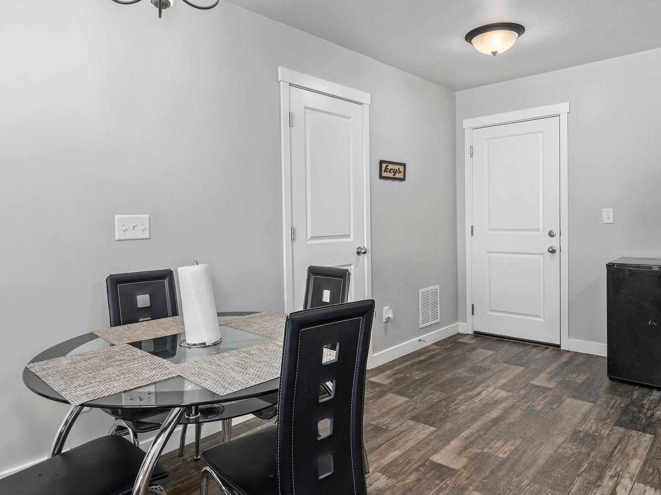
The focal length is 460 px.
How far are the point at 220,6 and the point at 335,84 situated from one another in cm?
100

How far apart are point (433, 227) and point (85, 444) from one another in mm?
3448

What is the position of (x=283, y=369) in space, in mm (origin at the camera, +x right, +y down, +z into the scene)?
(-117, 300, 1152)

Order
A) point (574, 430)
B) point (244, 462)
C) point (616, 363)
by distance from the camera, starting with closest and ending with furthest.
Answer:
point (244, 462)
point (574, 430)
point (616, 363)

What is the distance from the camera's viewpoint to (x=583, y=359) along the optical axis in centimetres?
387

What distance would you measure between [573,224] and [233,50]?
123 inches

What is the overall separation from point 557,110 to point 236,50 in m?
2.84

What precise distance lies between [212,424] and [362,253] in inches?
64.6

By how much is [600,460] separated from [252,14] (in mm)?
3115

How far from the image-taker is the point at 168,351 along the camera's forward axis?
1636mm

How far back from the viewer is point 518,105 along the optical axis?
13.9 feet

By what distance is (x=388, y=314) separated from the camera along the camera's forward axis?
12.6 feet

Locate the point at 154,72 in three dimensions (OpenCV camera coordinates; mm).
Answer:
(-913, -914, 2358)

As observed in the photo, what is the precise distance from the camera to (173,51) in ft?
7.96

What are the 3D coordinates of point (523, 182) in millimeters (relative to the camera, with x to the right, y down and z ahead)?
(1783, -606, 4261)

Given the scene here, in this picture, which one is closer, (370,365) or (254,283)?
(254,283)

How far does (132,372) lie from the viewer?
1.41 metres

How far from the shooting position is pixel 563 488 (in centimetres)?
210

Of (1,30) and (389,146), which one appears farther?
(389,146)

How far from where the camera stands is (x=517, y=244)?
4336 millimetres

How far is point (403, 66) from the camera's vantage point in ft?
12.7

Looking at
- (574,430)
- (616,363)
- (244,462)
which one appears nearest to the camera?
(244,462)

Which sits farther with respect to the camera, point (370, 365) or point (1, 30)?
point (370, 365)
